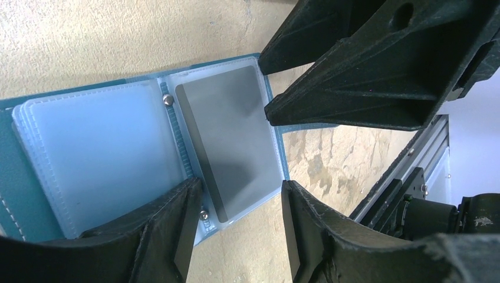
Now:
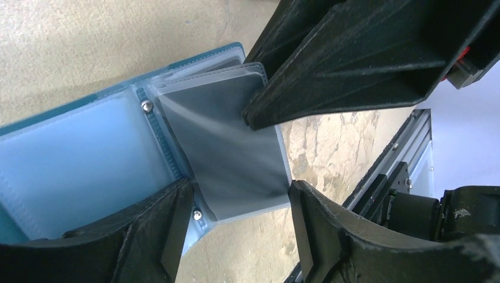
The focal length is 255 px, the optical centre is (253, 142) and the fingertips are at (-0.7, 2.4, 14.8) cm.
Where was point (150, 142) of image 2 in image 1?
[167, 136]
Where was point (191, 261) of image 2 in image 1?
[208, 254]
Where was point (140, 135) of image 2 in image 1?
[160, 128]
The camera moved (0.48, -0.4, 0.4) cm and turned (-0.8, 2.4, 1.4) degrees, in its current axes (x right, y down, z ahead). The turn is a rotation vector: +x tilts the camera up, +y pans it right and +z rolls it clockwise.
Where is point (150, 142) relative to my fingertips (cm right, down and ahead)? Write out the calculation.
Match in image 1: (167, 136)
Lens distortion: small
With the camera's turn undone = (167, 136) rotated by (0.8, -2.4, -1.4) degrees = (155, 135)
Shift in y = 135 - 142 = -7 px, too small to triangulate
Depth ~ 13.1 cm
Right of the camera = (x - centre x) * depth / focal length = (150 - 253) * 13.1 / 255 = -5.3 cm
Down from the camera = (y - centre y) * depth / focal length = (142 - 142) * 13.1 / 255 = 0.0 cm
Offset = (right, down, depth) - fingertips = (-5.3, 0.0, 13.1) - (-0.7, 2.4, 14.8) = (-4.6, -2.4, -1.7) cm
Would closing now pinch that exact spot? no
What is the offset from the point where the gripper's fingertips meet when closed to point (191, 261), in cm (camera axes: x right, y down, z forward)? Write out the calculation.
Match in image 1: (208, 254)
Lens distortion: small
With the camera's turn undone = (208, 254) rotated by (0.8, -2.4, -1.4) degrees = (200, 252)
Shift in x = 200 - 191 = 9 px, too small to triangulate
Depth ~ 16.3 cm
Right of the camera = (x - centre x) * depth / focal length = (191 - 253) * 16.3 / 255 = -4.0 cm
Down from the camera = (y - centre y) * depth / focal length = (261 - 142) * 16.3 / 255 = 7.6 cm
Offset = (right, down, depth) - fingertips = (-4.0, 7.6, 16.3) - (-0.7, 2.4, 14.8) = (-3.3, 5.2, 1.5) cm
Would closing now pinch that exact spot? no
